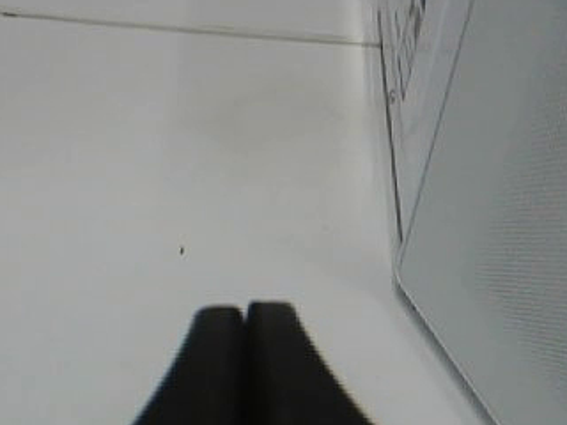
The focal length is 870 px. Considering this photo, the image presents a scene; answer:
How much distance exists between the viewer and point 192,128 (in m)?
0.550

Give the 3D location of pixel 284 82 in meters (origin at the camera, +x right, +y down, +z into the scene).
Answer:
(0.001, -0.088, 0.592)

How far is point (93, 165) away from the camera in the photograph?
0.517m

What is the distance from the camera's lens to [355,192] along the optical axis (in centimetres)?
52.0

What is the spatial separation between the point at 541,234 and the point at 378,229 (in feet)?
0.542

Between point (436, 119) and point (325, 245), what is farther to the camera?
point (325, 245)

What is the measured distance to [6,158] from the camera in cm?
51.6

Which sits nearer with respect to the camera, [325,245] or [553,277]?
[553,277]

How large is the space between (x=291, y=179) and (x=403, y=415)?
167 mm

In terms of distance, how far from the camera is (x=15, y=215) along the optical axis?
48.4cm

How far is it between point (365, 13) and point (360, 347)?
0.304 metres

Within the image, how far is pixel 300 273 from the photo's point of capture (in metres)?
0.470

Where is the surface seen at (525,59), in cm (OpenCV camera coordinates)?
(8.8, -5.6, 32.3)

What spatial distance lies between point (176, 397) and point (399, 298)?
37.9 centimetres

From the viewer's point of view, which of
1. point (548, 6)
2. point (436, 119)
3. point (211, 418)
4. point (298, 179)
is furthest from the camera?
point (298, 179)

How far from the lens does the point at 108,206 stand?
19.46 inches

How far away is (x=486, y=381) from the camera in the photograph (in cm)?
40.2

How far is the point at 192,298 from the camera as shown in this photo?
45.1 centimetres

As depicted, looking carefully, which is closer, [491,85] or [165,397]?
[165,397]

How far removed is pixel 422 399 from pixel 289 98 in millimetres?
238

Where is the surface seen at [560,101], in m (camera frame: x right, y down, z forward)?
(0.097, -0.039, 0.311)

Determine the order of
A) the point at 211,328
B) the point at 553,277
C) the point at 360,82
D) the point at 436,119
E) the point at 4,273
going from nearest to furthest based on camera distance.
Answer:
the point at 211,328
the point at 553,277
the point at 436,119
the point at 4,273
the point at 360,82

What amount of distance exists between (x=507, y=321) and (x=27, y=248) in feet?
0.826
